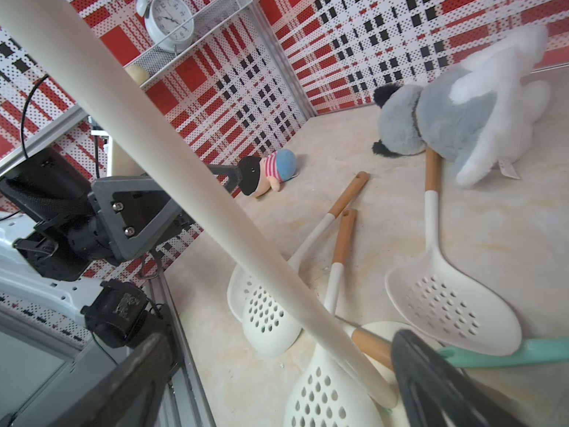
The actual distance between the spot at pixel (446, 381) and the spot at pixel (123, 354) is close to 0.655 m.
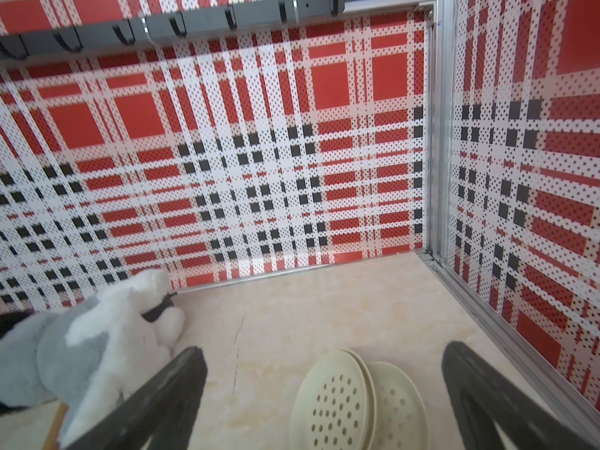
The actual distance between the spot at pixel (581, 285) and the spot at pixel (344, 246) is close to 0.396 m.
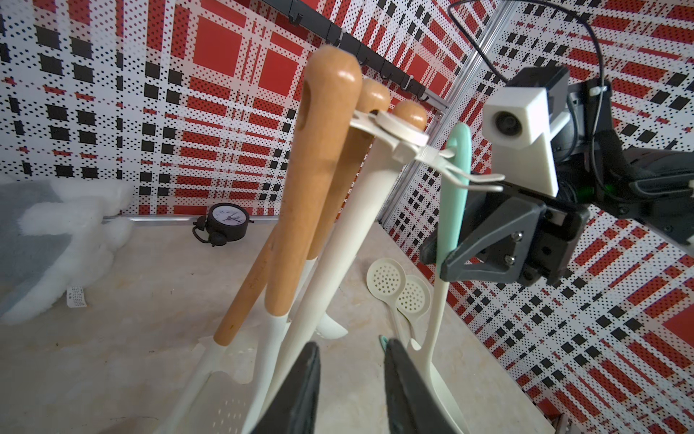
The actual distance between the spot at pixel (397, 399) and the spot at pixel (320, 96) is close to 0.091 m.
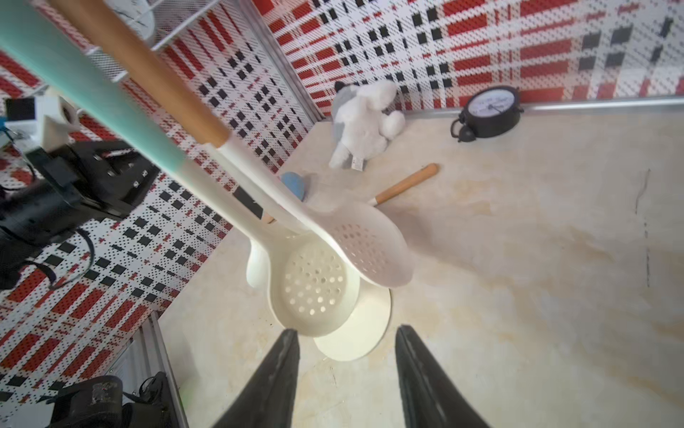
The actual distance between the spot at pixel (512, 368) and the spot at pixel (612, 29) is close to 0.452 m.
